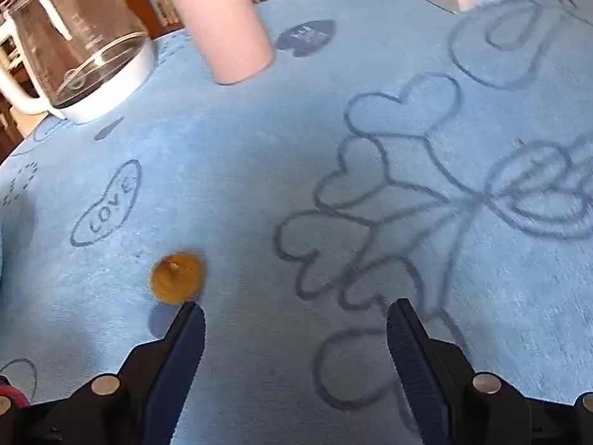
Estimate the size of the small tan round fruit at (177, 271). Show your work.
Actual size: about 2.7 cm
Opposite edges: (172, 305), (181, 251)
Size in pixels = sqrt((181 - 172)^2 + (305 - 251)^2) = 55 px
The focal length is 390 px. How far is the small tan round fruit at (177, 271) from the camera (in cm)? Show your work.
Depth = focal length * actual size / size in pixels = 390 * 2.7 / 55 = 19.1 cm
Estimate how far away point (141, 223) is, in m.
0.24
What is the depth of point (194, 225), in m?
0.22
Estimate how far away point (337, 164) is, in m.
0.22
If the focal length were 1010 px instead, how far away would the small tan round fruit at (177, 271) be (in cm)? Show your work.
Depth = focal length * actual size / size in pixels = 1010 * 2.7 / 55 = 49.6 cm
